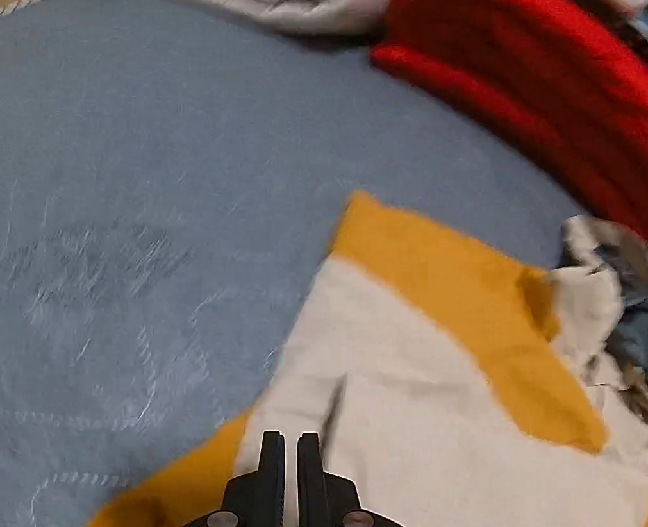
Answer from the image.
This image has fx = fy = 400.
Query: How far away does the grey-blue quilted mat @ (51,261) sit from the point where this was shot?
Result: It's roughly 22.2 cm from the lens.
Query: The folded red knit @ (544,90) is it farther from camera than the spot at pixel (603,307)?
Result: yes
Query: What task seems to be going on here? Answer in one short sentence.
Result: A gripper seems to be handling or folding cloth items on a soft surface.
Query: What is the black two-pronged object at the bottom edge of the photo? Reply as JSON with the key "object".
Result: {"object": "gripper"}
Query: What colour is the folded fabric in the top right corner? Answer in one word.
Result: Red
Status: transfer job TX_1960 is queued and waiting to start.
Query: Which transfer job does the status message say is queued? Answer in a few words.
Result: TX_1960
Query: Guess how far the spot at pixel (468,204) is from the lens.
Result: Estimated at 39.9 cm.
